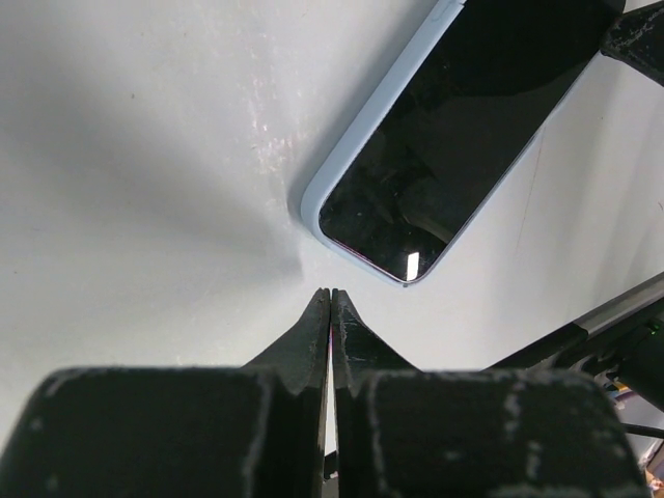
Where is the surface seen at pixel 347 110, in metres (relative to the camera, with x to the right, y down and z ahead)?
(0.004, -0.047, 0.140)

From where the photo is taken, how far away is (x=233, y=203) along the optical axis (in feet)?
0.446

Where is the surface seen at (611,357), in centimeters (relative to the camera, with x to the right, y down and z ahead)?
(23.7, 9.5, 34.3)

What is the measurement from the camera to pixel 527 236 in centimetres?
22.6

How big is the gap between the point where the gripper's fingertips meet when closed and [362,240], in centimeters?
2.6

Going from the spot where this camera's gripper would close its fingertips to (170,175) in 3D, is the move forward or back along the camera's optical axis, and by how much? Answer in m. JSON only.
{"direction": "back", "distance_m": 0.027}

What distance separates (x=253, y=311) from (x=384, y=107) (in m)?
0.091

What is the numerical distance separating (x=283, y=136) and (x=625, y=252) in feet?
0.928

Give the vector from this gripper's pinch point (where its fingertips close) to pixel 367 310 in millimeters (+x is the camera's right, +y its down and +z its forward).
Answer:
(17, 12, 43)

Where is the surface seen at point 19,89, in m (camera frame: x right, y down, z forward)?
(-0.076, -0.038, 0.098)

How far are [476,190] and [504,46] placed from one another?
5.6 centimetres

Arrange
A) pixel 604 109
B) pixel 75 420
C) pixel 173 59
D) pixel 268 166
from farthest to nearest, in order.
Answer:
pixel 604 109
pixel 268 166
pixel 173 59
pixel 75 420

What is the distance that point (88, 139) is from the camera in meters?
0.109

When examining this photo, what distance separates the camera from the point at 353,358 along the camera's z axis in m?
0.085

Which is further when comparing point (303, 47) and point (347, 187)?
point (347, 187)

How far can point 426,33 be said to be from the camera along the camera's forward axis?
0.134 m

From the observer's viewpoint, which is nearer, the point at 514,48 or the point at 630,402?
the point at 514,48

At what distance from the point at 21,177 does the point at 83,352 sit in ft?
0.202

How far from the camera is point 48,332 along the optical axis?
0.127m

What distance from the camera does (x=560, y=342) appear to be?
0.311 m

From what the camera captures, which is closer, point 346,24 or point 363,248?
point 346,24

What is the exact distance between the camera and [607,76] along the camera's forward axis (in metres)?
0.194

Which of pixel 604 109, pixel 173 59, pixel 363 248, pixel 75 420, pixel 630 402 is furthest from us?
pixel 630 402

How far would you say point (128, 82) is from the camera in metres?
0.107

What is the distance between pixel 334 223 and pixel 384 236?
24mm

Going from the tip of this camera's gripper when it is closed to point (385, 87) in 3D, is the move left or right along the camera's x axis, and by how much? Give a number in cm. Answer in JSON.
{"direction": "right", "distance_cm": 1.9}

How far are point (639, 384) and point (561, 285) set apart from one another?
156mm
